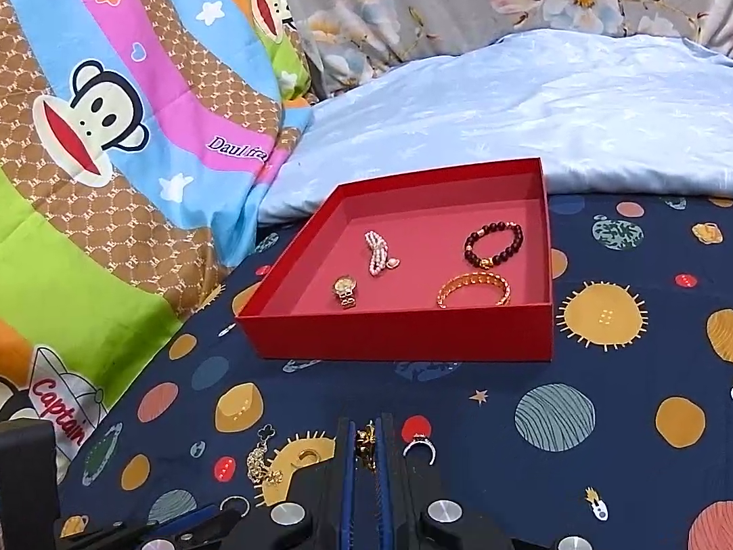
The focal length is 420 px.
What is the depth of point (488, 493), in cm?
21.0
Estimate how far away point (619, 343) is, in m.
0.25
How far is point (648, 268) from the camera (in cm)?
28.9
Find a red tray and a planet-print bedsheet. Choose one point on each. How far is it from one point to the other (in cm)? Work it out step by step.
Red tray: at (426, 216), depth ≈ 45.3 cm
Planet-print bedsheet: at (700, 430), depth ≈ 18.1 cm
Gap across the image ≈ 22.4 cm
Depth gap = 45.3 - 18.1 = 27.2 cm
Distance = √(gap across the image² + depth gap²) = √(22.4² + 27.2²) = 35.2 cm
